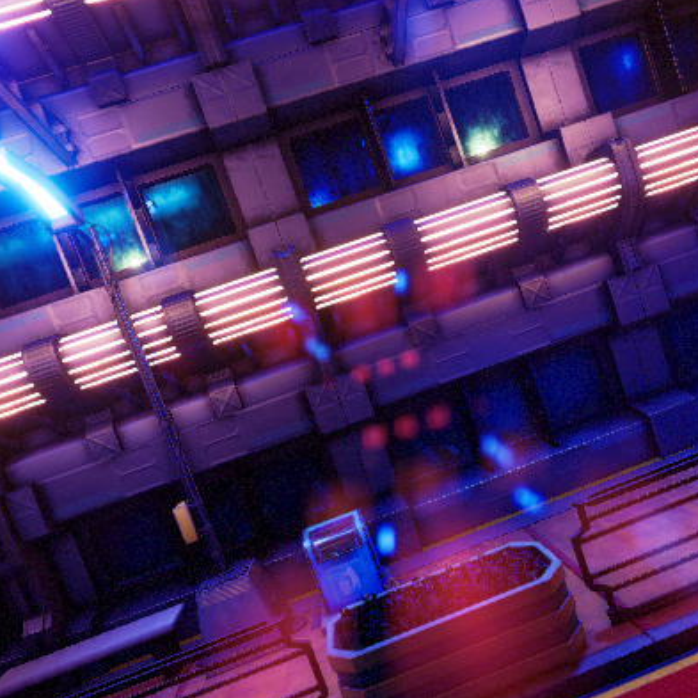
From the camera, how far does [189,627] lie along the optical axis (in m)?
8.54

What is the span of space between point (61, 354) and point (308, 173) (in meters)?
4.59

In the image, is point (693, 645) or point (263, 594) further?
point (263, 594)

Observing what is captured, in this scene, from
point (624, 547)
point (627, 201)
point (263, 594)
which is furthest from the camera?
point (627, 201)

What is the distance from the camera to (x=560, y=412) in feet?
31.2

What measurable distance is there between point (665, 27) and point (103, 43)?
8535mm

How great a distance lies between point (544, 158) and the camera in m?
8.90

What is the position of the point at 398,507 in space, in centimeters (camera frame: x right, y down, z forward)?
(79, 247, 862)

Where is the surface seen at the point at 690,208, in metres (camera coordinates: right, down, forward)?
(5.56, -2.26, 9.01)

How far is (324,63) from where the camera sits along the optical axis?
8839 millimetres

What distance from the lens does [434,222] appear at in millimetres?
7968

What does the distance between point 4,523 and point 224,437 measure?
3.19 m

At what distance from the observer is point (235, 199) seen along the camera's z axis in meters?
9.28

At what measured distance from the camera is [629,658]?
4.55m

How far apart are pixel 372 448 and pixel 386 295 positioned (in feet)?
8.13

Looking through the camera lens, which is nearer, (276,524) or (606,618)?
(606,618)

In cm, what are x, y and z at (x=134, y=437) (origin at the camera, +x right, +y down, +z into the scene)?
(-313, 134, 859)

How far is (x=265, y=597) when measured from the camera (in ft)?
24.1

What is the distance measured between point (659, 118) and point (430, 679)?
8.90m

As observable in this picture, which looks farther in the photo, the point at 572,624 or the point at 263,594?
the point at 263,594

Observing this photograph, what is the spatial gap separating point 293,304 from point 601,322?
4.88m

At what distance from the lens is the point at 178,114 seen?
8.76 m

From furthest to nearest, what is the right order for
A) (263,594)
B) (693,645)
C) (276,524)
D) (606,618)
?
(276,524)
(263,594)
(606,618)
(693,645)
